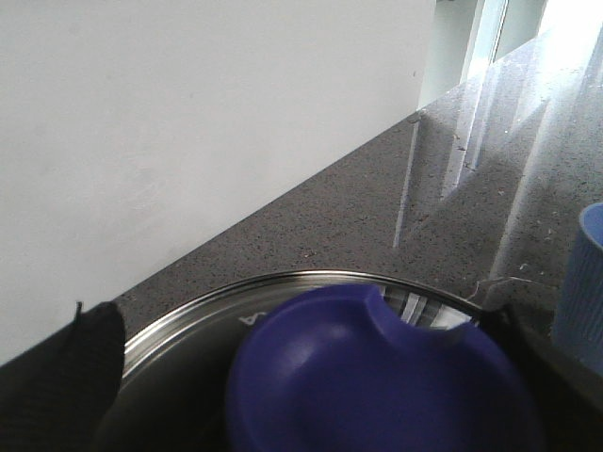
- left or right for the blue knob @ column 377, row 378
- right
